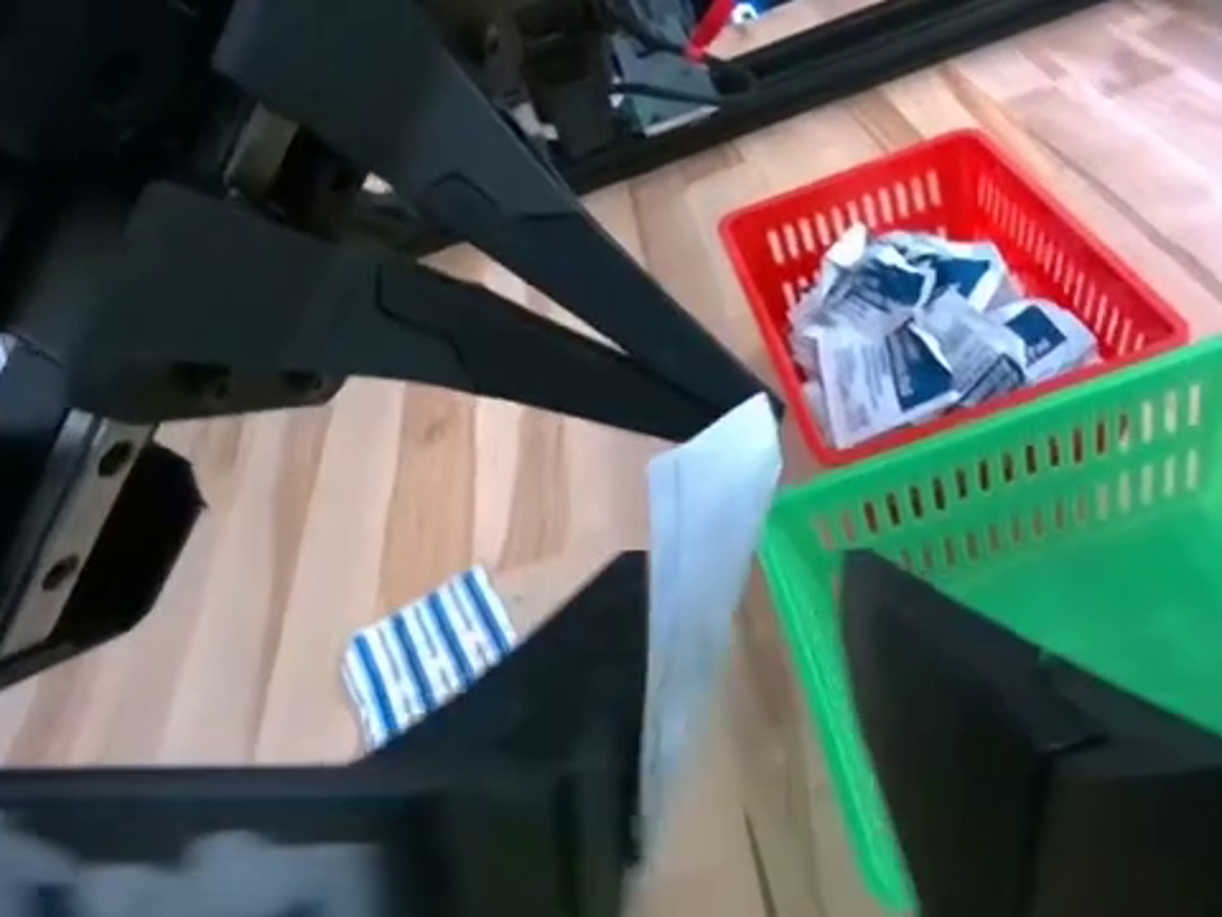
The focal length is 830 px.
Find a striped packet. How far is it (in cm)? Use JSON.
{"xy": [416, 658], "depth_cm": 30.9}
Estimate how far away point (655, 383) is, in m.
0.107
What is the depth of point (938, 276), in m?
0.285
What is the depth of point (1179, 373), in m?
0.228
